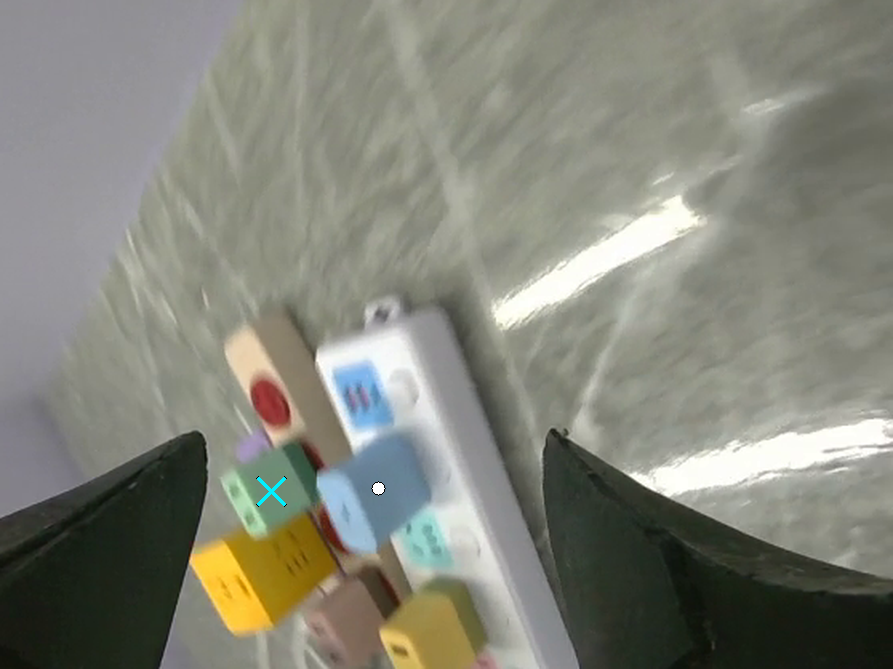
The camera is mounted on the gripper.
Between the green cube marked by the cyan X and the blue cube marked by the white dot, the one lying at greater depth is the green cube.
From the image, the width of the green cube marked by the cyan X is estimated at five centimetres.
